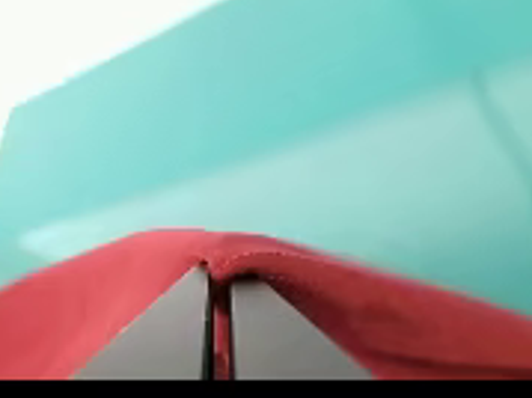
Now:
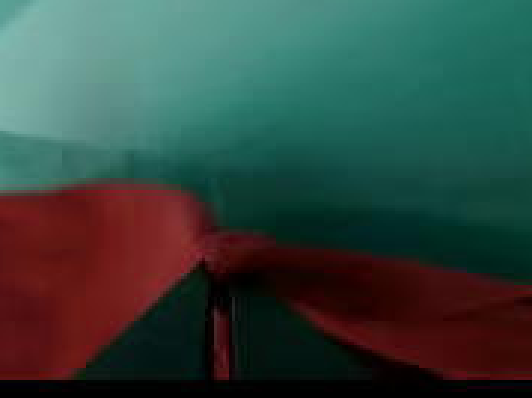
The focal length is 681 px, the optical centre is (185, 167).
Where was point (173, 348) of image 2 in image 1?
on the gripper
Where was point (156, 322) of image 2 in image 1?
on the gripper
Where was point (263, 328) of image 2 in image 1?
on the gripper
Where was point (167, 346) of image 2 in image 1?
on the gripper
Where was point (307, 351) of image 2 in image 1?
on the gripper
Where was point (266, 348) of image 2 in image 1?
on the gripper
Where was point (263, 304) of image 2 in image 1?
on the gripper
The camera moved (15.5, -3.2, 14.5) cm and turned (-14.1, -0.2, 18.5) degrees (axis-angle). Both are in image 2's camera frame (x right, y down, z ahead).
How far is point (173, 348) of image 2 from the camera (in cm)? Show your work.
In image 1: it moves with the camera, so can't triangulate
Estimated depth ≈ 13.8 cm
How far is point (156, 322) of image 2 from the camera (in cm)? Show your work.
In image 1: it moves with the camera, so can't triangulate
Estimated depth ≈ 15.3 cm
